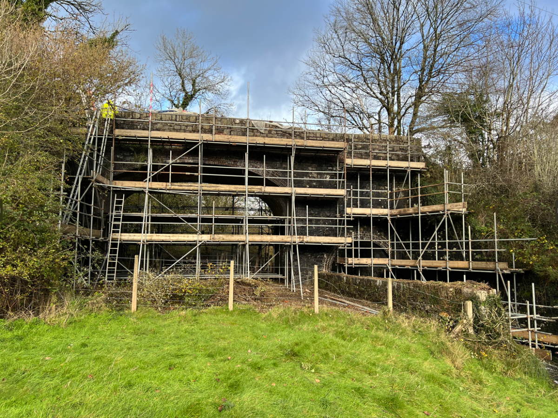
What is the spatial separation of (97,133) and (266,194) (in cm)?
595

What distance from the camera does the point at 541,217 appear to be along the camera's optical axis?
35.9 feet

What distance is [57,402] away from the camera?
339 centimetres

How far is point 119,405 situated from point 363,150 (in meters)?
12.2

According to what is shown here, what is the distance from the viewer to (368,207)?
45.9ft

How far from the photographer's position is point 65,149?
8.62 m

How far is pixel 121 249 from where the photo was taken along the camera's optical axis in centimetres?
1339

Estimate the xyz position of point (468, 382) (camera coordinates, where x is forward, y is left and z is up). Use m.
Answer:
(4.88, -2.67, -2.44)

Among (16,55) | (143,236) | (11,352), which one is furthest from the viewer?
(143,236)

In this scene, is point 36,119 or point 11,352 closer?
point 11,352

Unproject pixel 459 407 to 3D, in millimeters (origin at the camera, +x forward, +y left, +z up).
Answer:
(4055, -2106, -2324)

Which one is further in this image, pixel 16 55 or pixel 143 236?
pixel 143 236

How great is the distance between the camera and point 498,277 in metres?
10.7

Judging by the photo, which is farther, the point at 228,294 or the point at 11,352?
the point at 228,294

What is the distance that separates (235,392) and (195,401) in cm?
49

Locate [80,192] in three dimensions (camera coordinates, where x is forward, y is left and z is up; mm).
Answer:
(11359, 6495, 525)

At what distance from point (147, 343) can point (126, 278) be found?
646 centimetres

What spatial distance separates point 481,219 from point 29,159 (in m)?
13.0

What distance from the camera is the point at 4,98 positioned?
711cm

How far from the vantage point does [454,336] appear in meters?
6.34

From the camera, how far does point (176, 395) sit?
3643 millimetres

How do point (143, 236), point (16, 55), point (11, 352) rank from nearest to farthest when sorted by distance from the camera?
point (11, 352)
point (16, 55)
point (143, 236)

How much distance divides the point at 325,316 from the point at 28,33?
10.0 metres
